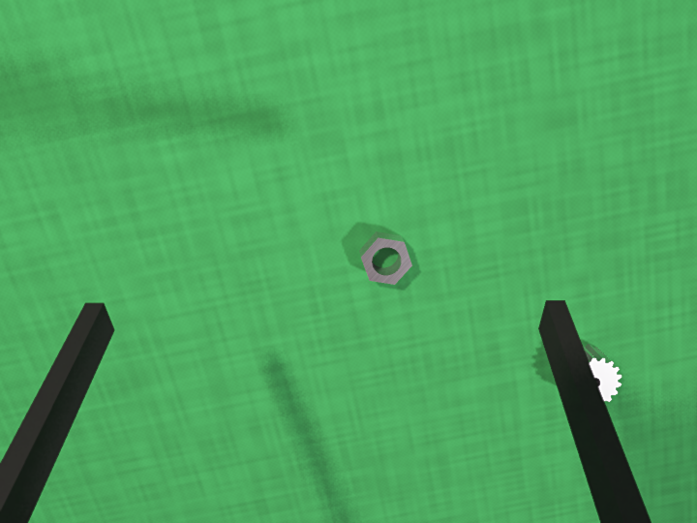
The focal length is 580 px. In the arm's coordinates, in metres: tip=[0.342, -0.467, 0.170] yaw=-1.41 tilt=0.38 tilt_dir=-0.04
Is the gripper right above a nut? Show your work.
Nut: pixel (389, 271)
Spot straight below the gripper: (320, 229)
Error right in the picture ≈ 0.024 m
Error up in the picture ≈ -0.015 m
Picture right, in the arm's axes = (cos(yaw), sin(yaw)) = (cos(-1.41), sin(-1.41)) = (0.160, -0.987)
Picture up, in the arm's axes = (-sin(yaw), cos(yaw)) = (0.987, 0.160)
Move = error right × picture right + error up × picture up = 0.024 × (0.160, -0.987) + (-0.015) × (0.987, 0.160) = (-0.011, -0.026) m
New position = tip + move = (0.342, -0.467) + (-0.011, -0.026) = (0.331, -0.493) m
Distance to move = √((-0.011)² + (-0.026)²) = 0.028 m
Lined up (within 0.02 m)? 0.028 ≥ 0.02, so no
